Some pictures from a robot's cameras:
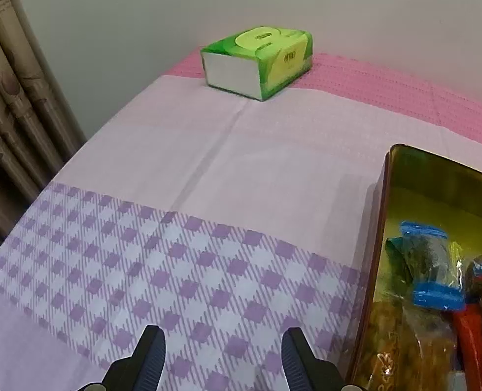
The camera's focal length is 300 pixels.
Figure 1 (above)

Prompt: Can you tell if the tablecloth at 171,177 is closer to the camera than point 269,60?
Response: yes

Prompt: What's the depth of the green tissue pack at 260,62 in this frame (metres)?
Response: 0.331 metres

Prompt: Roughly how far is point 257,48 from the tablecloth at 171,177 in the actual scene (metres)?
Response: 0.194 metres

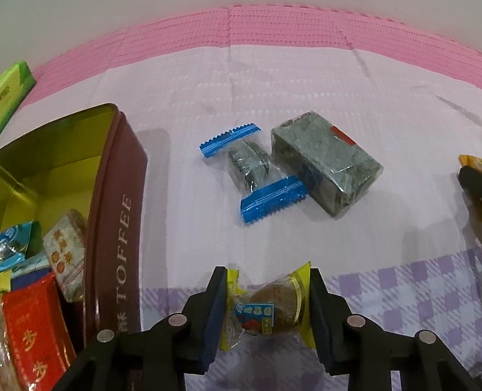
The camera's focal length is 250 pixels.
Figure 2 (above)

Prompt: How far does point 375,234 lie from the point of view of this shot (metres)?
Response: 0.130 metres

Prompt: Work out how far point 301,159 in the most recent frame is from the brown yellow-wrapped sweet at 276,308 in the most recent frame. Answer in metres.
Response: 0.081 metres

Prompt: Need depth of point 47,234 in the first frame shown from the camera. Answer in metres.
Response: 0.253 metres

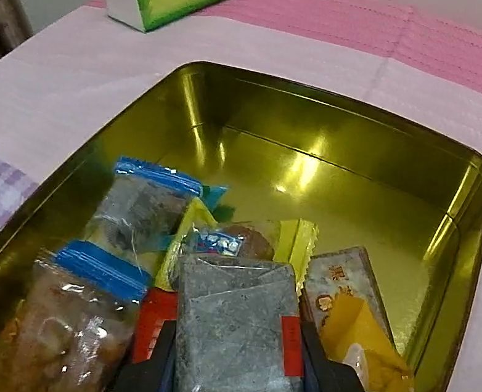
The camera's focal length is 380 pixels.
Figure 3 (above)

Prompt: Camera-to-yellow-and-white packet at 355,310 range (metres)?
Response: 0.113 metres

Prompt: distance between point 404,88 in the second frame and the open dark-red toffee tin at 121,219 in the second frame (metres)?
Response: 0.274 metres

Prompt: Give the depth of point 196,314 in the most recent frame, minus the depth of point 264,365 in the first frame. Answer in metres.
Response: -0.059 metres

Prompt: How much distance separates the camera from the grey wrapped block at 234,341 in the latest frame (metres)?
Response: 0.097 metres

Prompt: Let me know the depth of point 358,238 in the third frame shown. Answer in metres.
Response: 0.181 metres

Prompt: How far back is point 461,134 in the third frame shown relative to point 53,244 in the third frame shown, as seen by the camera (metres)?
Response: 0.057 metres

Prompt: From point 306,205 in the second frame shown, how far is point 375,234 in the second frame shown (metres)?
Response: 0.046 metres

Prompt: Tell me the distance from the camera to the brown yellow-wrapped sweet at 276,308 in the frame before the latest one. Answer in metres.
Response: 0.090 metres

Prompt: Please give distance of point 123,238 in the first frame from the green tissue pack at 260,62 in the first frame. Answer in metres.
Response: 0.244 metres

